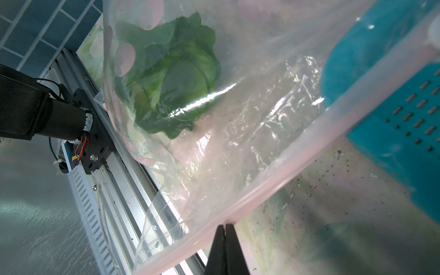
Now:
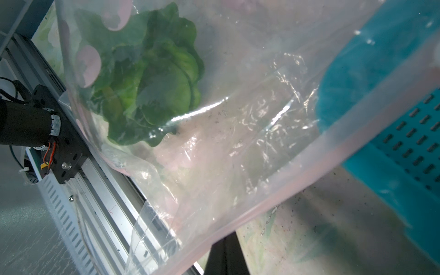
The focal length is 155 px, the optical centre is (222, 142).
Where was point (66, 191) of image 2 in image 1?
[91, 180]
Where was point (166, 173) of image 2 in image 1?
[181, 167]
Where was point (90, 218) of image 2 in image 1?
[109, 206]
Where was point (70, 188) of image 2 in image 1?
[95, 178]
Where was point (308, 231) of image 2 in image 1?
[320, 229]
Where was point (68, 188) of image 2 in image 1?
[93, 179]
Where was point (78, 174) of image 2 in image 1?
[102, 166]
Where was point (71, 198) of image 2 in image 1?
[94, 187]
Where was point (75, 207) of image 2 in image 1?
[98, 196]
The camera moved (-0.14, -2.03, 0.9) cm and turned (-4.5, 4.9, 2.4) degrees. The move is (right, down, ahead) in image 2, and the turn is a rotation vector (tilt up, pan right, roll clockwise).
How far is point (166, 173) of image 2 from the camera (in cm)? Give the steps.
In image 1: (181, 167)
Lens distortion: small
Without the rotation = (181, 167) rotated by (4.5, -4.9, -2.4) degrees = (168, 157)
Parallax in y = 157 - 173 = -16 px
Pixels from centre = 157 - 142 = 15 px
Depth = (focal length * move down - pixels from centre * move ahead) / parallax = (155 * (-2.03) - 15 * 0.9) / (-16) = (-314.65 - 13.5) / (-16) = -328.15 / (-16) = 20.5 cm
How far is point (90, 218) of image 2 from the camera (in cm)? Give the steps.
In image 1: (109, 206)
Lens distortion: small, but non-square pixels can throw off triangulation
Depth by eye ≈ 23.7 cm
